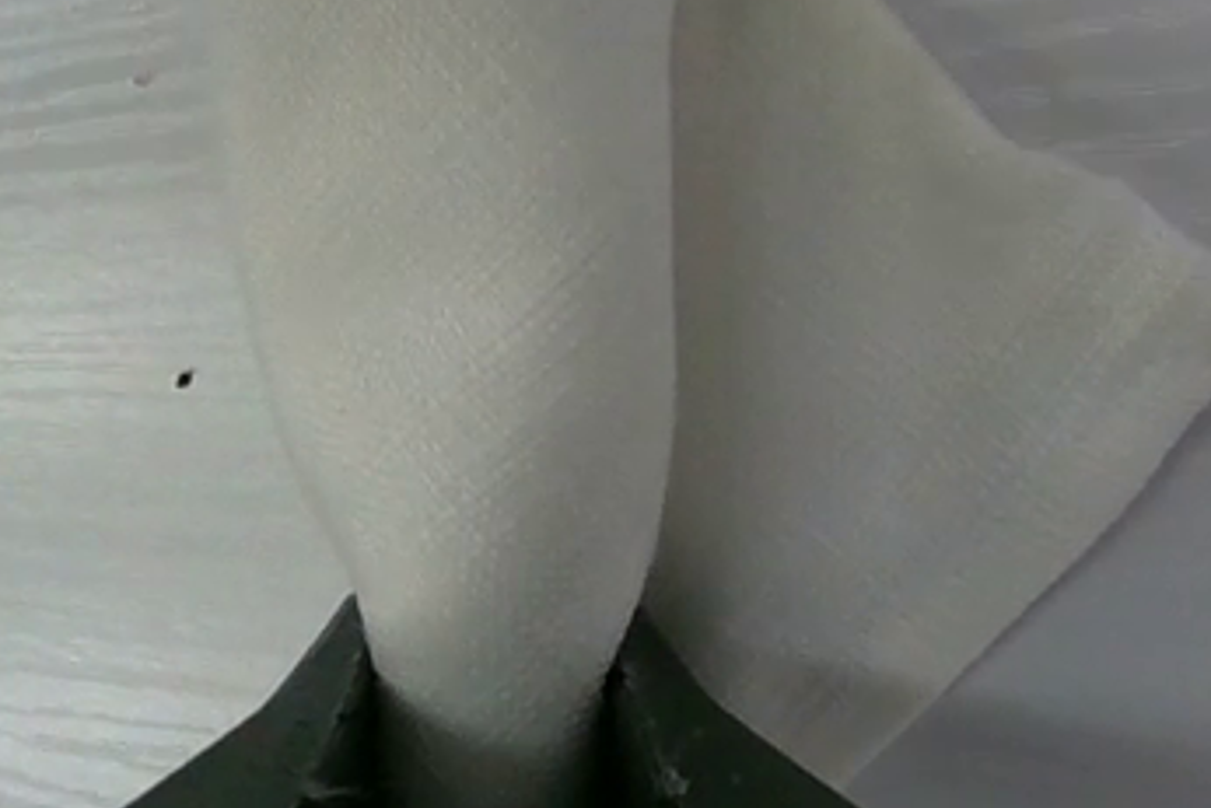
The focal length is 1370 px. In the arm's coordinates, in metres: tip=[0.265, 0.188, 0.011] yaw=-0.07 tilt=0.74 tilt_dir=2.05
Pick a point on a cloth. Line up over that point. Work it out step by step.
Cloth: at (652, 281)
Going straight down, the gripper lands at: (524, 616)
Offset right in the image ≈ 0.020 m
Offset up in the image ≈ 0.042 m
Image right, in the arm's axes = (cos(yaw), sin(yaw)) = (cos(-0.07), sin(-0.07)) = (0.998, -0.070)
Image up, in the arm's axes = (-sin(yaw), cos(yaw)) = (0.070, 0.998)
Move = offset right × image right + offset up × image up = 0.020 × (0.998, -0.070) + 0.042 × (0.070, 0.998) = (0.023, 0.041) m
New position = tip + move = (0.265, 0.188) + (0.023, 0.041) = (0.288, 0.229) m
Length of the move = √(0.023² + 0.041²) = 0.047 m
Lined up before moving (within 0.02 m)? 0.047 ≥ 0.02, so no
